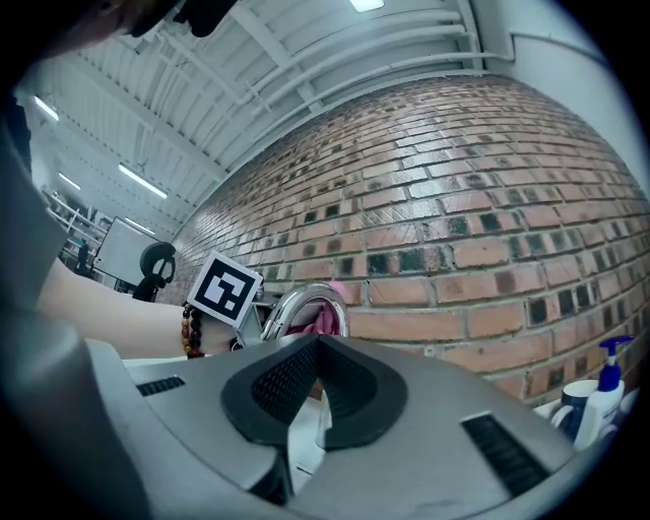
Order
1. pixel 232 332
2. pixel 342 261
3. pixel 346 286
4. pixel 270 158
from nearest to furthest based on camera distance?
pixel 232 332, pixel 346 286, pixel 342 261, pixel 270 158

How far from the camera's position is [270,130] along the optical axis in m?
1.18

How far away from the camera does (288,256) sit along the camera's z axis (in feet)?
1.50

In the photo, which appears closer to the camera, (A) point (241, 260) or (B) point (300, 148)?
(A) point (241, 260)

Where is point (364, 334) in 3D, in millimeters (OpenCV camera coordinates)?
(81, 148, 270)

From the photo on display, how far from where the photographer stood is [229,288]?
0.15 m

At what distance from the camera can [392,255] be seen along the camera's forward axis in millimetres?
302

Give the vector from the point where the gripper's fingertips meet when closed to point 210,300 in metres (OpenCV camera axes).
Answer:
(-0.110, -0.008, 0.031)

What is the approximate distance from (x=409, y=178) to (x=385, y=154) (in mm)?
150

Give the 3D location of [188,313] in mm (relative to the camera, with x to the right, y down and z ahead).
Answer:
(-158, 66, 142)

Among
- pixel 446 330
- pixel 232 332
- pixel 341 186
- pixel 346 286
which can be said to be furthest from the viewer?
pixel 341 186

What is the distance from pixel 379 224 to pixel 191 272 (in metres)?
1.30

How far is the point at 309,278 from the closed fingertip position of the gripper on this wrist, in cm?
28.2

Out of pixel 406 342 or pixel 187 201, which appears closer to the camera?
pixel 406 342

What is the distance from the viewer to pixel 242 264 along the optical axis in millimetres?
581

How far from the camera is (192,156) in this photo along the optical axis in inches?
59.00

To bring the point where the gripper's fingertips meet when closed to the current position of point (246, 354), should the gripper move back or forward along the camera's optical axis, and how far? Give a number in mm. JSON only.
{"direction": "back", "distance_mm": 41}

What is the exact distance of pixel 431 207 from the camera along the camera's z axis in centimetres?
29.2

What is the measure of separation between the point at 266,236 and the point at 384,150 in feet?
1.73

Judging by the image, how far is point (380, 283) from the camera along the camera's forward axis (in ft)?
0.96

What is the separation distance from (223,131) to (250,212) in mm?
1695

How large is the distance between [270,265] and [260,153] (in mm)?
1358

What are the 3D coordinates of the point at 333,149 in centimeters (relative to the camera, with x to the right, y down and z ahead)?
(5.2, -47.7, 59.3)

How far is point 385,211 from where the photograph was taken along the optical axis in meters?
0.35

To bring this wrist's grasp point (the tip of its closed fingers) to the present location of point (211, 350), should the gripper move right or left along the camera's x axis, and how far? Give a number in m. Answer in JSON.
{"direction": "left", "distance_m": 0.129}

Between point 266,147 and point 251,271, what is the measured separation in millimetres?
1601
